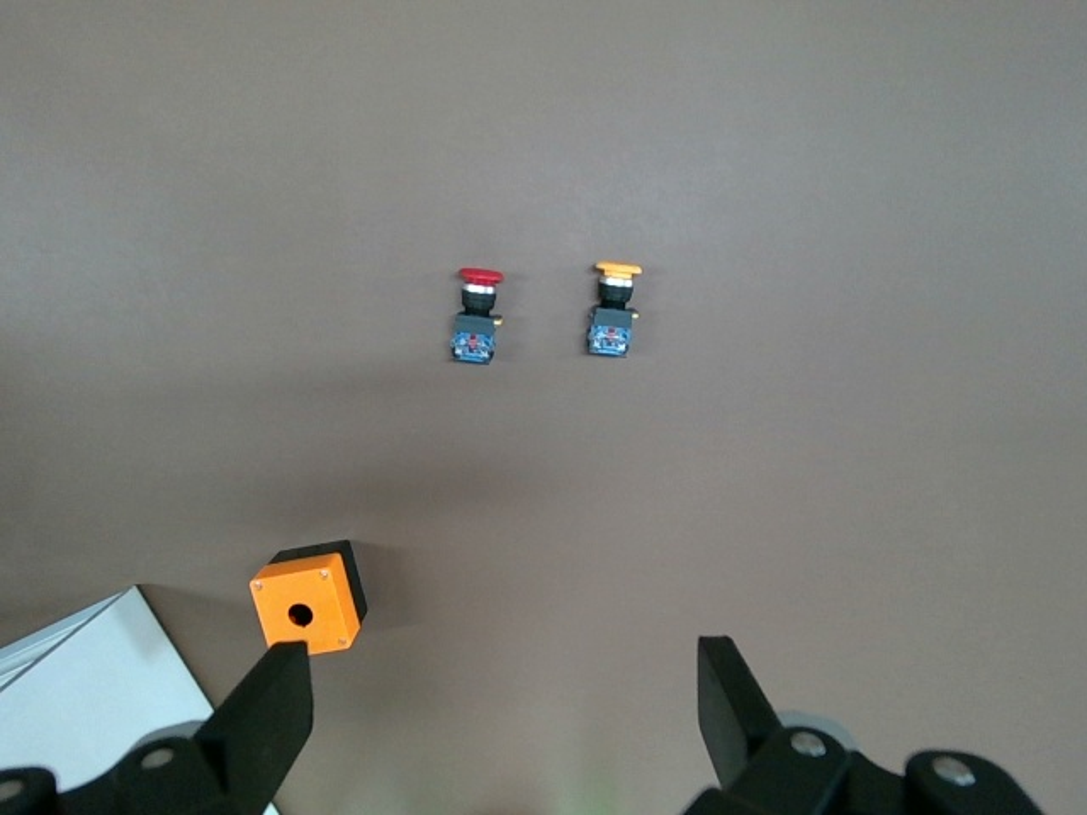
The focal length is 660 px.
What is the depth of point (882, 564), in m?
0.629
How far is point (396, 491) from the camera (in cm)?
60.9
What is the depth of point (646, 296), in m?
0.575
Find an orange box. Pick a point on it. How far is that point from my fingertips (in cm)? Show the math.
Where the fingertips would meet: pixel (504, 649), depth ≈ 16.4 cm
Orange box: pixel (308, 593), depth ≈ 56.1 cm
Forward = object depth - fingertip depth = 56.1 - 16.4 = 39.7 cm
Right of the fingertips ≈ -19.4 cm
Down from the fingertips ≈ 9.7 cm
Distance = sqrt(forward^2 + right^2 + down^2) = sqrt(39.7^2 + (-19.4)^2 + 9.7^2) = 45.2 cm
